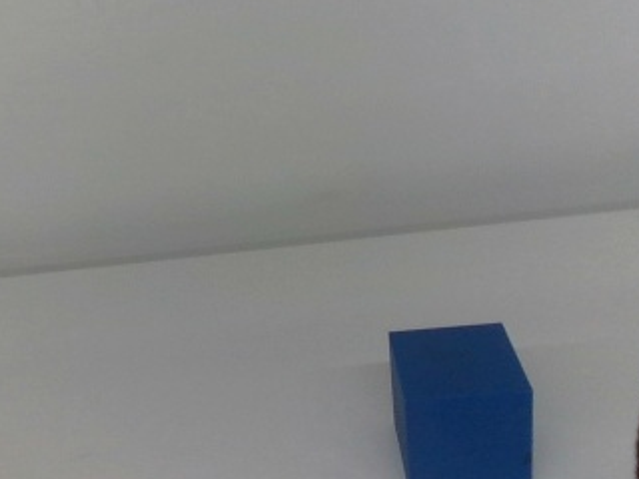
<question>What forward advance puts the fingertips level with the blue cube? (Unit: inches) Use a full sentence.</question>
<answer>Counting only the direction the gripper points, the blue cube is ahead of the jaw tips by 7.7 inches.</answer>
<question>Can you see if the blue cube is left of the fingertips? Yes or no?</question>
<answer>No.</answer>
